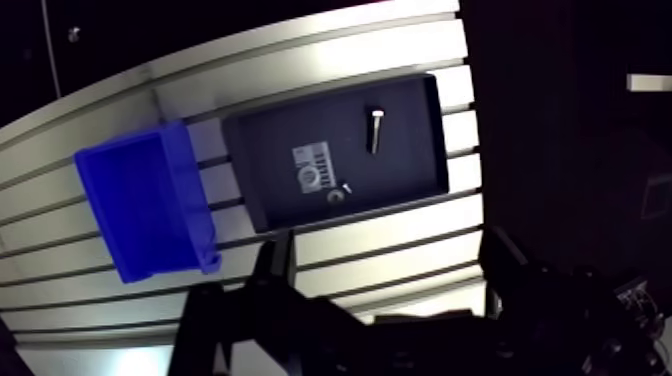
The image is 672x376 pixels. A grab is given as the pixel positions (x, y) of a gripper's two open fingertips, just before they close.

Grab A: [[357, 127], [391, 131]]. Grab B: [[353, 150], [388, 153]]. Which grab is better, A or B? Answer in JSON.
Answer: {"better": "A", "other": "slips"}

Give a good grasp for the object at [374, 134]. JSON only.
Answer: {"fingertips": [[360, 125], [389, 127]]}

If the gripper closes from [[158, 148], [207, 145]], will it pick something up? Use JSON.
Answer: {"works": false, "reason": "off_balance"}

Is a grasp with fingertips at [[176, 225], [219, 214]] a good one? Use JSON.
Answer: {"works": true}

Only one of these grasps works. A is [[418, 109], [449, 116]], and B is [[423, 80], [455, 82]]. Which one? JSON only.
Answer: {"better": "A", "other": "off_balance"}

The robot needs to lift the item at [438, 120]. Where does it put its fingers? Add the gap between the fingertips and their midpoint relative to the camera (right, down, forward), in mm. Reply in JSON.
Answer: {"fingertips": [[423, 138], [451, 141]], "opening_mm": 31, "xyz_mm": [121, -54, 385]}

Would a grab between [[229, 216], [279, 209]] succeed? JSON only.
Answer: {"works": false, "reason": "off_balance"}

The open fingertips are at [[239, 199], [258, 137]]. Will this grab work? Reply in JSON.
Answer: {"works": false, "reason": "blocked"}

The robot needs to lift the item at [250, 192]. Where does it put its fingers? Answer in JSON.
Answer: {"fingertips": [[227, 165], [264, 165]]}

